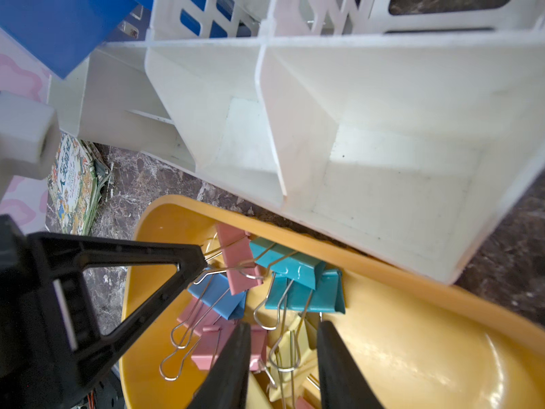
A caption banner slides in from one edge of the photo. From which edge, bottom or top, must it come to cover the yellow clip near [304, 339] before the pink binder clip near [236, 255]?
bottom
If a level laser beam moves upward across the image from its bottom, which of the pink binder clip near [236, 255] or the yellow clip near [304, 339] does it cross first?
the yellow clip
